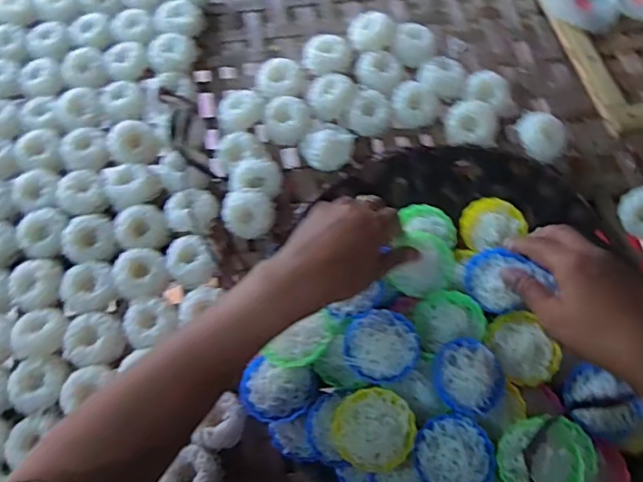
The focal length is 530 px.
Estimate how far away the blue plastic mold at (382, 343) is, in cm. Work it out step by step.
Edges: (343, 348), (421, 348)
Actual size ≈ 6.4 cm
Size in the image = 421 - 343 = 78 px
Distance from the camera = focal length · actual size / size in the image = 530 · 6.4 / 78 = 43.5 cm
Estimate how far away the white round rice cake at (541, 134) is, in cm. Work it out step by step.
Edges: (515, 134), (568, 135)
Actual size ≈ 5.7 cm
Size in the image = √((568 - 515)² + (135 - 134)²) = 53 px
Distance from the camera = focal length · actual size / size in the image = 530 · 5.7 / 53 = 57.0 cm
